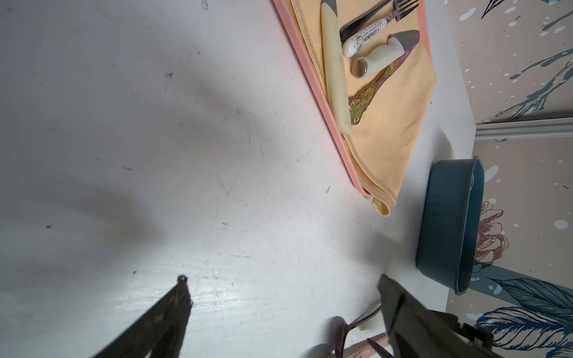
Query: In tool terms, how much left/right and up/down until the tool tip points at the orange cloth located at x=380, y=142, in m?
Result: Right 0.120 metres and up 0.009 metres
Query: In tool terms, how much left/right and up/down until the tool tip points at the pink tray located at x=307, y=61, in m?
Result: Right 0.018 metres and up 0.092 metres
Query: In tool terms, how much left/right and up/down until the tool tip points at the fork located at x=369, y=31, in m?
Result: Right 0.085 metres and up 0.118 metres
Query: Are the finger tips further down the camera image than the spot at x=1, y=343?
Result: No
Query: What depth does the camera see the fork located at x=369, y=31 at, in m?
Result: 0.203 metres
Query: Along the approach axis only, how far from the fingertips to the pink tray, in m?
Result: 0.126 metres
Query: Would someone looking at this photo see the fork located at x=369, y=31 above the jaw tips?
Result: Yes
